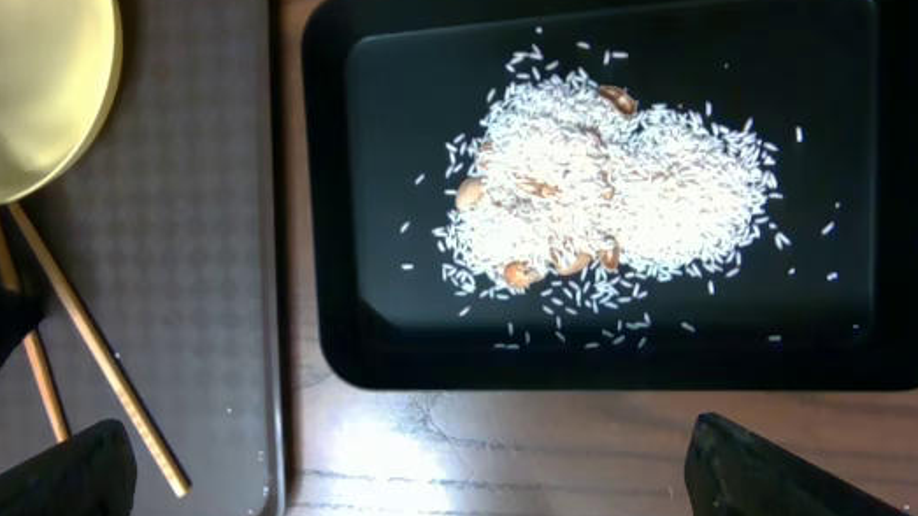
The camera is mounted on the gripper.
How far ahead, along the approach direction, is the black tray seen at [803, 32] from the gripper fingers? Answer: about 20.8 centimeters
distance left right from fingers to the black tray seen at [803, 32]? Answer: right by 18.4 centimeters
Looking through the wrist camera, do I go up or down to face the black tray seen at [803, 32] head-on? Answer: up
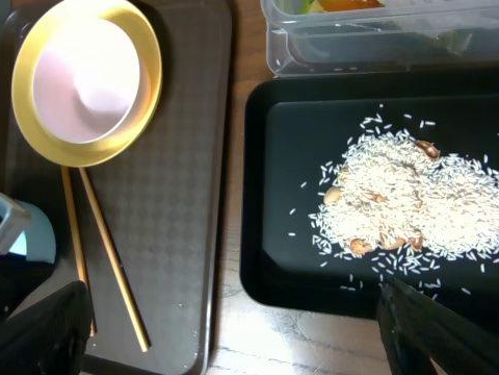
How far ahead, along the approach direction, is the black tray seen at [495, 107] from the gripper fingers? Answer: about 19.2 centimeters
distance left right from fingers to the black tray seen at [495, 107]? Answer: right by 20.8 centimeters
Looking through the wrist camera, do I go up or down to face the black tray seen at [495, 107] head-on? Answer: up
